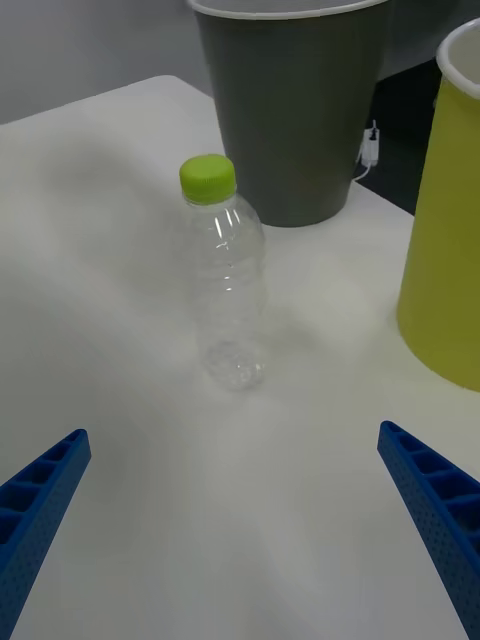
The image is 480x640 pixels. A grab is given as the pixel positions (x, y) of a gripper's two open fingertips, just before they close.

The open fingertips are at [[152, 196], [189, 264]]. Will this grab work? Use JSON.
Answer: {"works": false, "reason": "slips"}

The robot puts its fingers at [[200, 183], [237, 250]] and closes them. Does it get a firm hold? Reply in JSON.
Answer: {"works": true}

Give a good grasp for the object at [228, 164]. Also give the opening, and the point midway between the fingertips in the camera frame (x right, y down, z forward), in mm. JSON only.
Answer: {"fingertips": [[152, 217], [282, 216]], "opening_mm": 79, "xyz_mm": [-12, -64, 237]}

